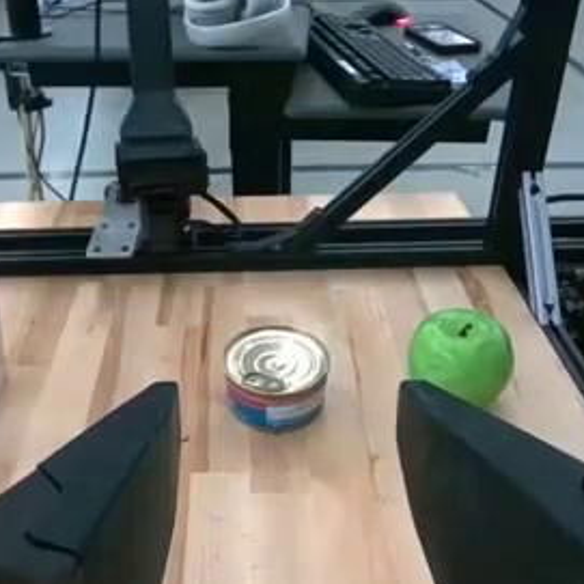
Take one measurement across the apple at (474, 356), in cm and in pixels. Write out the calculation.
Actual size ≈ 7.6 cm
Edges: (417, 332), (512, 372)
Size in pixels = √((512 - 417)² + (372 - 332)²) = 103 px
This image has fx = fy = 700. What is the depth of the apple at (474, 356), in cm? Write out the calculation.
Distance = focal length × actual size / size in pixels = 700 × 7.6 / 103 = 51.7 cm
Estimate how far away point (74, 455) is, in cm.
7.8
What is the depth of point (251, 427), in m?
0.551
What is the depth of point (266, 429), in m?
0.545
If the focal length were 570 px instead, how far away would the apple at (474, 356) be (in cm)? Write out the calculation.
Distance = focal length × actual size / size in pixels = 570 × 7.6 / 103 = 42.1 cm
